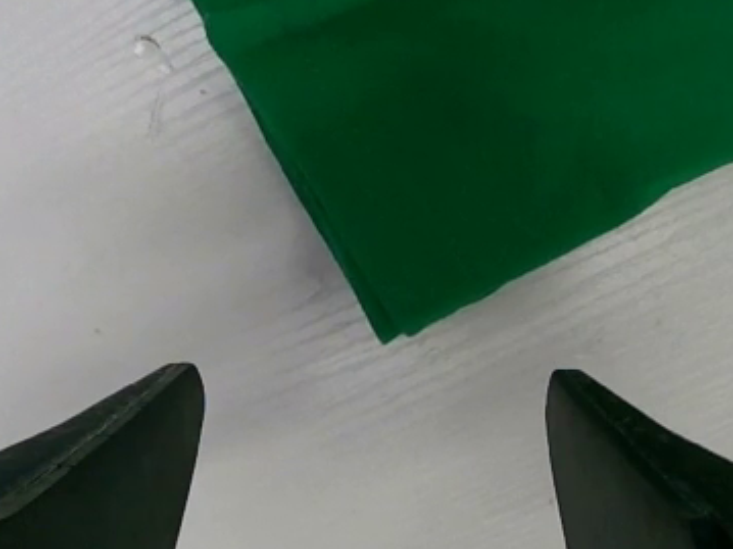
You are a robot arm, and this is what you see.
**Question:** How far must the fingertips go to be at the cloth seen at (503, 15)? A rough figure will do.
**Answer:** The gap is 3 inches.

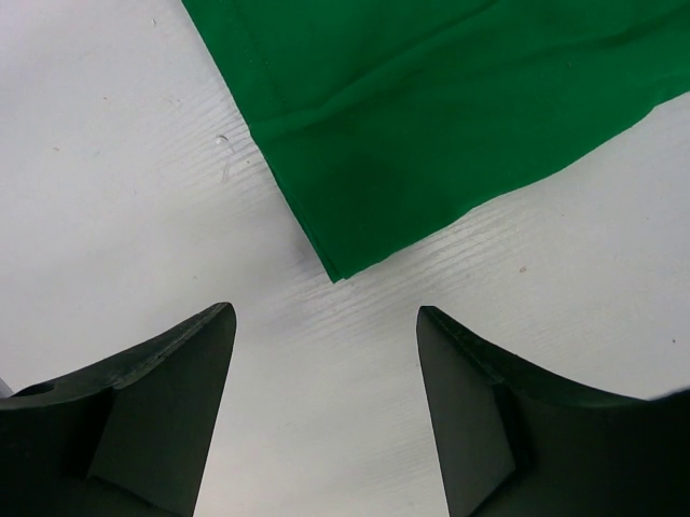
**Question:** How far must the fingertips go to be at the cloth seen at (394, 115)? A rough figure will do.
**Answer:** The gap is 4 inches.

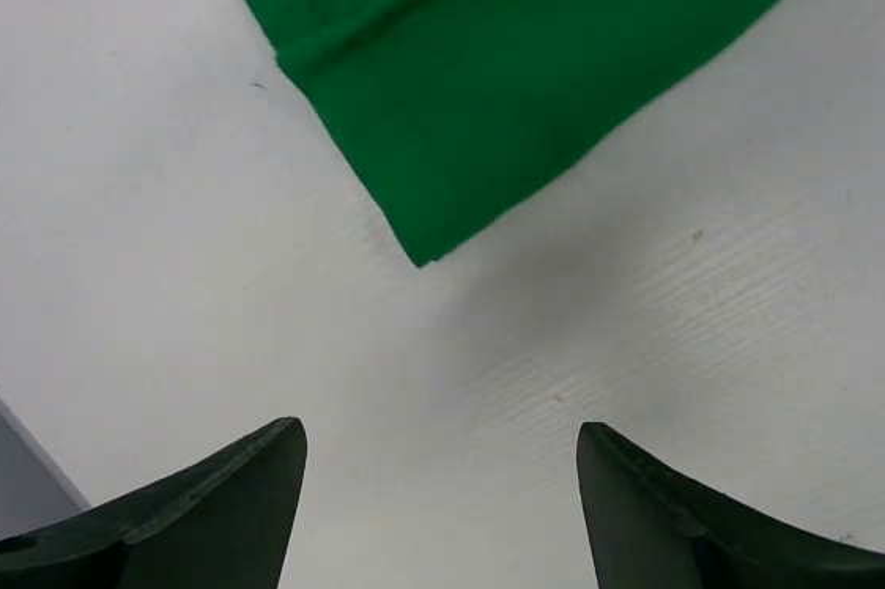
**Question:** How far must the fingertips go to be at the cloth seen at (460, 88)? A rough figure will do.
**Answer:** The gap is 5 inches.

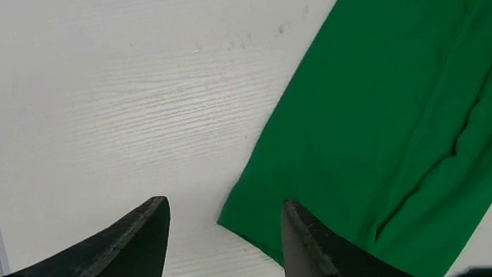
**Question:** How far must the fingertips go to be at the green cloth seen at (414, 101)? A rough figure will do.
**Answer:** The gap is 11 inches.

